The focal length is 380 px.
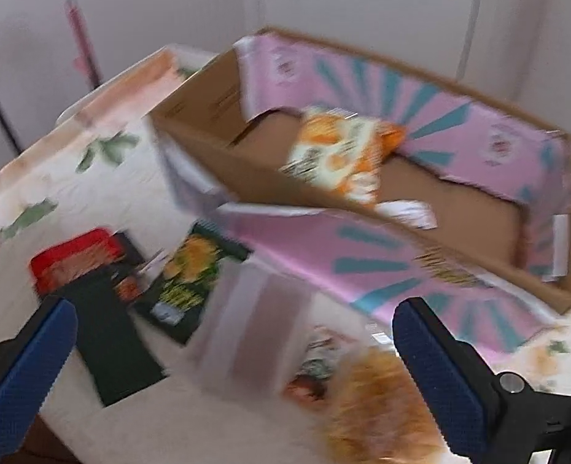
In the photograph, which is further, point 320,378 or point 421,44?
point 421,44

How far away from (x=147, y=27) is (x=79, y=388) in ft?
3.296

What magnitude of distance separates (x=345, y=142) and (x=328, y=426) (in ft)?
0.709

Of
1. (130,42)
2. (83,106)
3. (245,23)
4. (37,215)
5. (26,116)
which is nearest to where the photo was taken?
(37,215)

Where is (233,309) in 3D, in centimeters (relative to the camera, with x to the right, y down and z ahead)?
(-3.3, 5.0, 23.6)

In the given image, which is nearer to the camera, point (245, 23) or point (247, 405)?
point (247, 405)

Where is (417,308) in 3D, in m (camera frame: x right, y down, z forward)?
(0.038, 0.022, 0.101)

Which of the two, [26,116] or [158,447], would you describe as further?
[26,116]

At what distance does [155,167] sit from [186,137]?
0.144m

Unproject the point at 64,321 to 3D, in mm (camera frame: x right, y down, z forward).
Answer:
(-61, 27, 92)

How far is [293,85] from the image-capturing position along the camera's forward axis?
0.367 metres

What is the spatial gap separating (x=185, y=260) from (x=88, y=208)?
0.432 feet

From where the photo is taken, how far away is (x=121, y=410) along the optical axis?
0.729ft

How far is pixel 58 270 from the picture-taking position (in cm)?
25.1

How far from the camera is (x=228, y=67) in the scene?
1.026 feet

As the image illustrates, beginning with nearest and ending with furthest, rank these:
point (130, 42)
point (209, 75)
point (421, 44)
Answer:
point (209, 75) → point (130, 42) → point (421, 44)

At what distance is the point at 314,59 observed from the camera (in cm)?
33.1

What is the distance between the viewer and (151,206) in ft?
1.095

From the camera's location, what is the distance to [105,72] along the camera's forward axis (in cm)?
86.1

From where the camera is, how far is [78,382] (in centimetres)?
23.0

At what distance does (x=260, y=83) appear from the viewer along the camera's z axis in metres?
0.361

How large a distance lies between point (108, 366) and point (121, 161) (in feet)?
0.749

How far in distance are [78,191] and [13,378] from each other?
330mm
